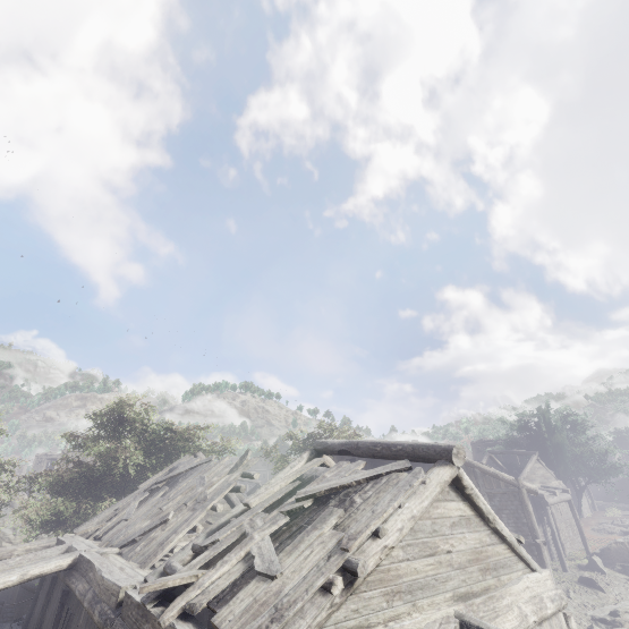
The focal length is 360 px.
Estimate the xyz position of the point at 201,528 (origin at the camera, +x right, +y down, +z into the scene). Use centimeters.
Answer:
(-318, 619, 1014)

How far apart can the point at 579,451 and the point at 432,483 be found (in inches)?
1731

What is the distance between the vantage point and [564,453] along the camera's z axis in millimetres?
36048

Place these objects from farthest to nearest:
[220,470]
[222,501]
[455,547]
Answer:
[222,501], [220,470], [455,547]

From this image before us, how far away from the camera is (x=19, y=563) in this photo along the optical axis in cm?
1118

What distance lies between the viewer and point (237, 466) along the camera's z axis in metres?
12.7

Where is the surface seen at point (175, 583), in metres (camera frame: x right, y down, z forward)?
(-2.34, 4.61, 6.03)

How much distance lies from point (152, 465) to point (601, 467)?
44.2 meters

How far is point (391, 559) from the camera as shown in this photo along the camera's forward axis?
5849 millimetres

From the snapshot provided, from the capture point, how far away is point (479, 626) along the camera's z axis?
5.89 metres

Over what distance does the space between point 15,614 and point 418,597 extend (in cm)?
3090

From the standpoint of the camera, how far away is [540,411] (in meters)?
42.2

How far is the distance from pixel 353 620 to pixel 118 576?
6.19m

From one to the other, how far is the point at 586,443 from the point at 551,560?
16.5 metres

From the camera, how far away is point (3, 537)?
36.4 meters

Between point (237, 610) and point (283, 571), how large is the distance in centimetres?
78

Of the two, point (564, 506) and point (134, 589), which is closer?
point (134, 589)

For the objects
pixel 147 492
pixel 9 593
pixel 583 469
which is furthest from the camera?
pixel 583 469

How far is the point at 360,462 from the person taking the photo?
8632mm

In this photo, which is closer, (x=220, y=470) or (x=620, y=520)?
(x=220, y=470)

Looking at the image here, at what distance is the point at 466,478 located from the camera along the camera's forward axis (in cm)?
738

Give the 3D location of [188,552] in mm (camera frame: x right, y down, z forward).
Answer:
(-2811, 5456, 8053)

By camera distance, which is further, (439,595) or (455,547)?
(455,547)
